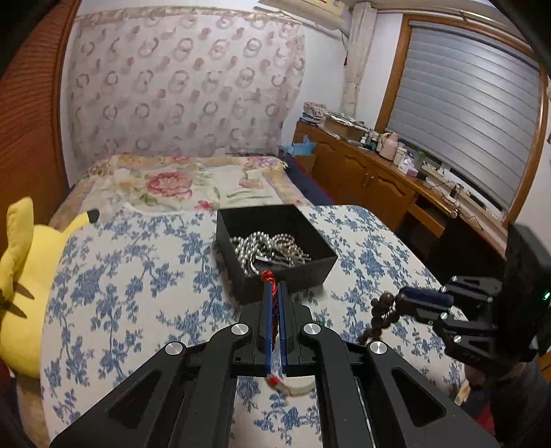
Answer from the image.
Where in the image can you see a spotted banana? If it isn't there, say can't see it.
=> can't see it
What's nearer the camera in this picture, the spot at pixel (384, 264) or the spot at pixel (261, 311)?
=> The spot at pixel (261, 311)
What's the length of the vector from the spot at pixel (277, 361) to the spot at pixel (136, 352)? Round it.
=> 15 cm
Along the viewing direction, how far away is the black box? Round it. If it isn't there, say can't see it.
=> 32 cm
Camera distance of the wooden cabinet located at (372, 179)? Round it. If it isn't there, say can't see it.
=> 144 cm
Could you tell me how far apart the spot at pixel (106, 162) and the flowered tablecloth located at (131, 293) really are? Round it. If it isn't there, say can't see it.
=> 118 cm
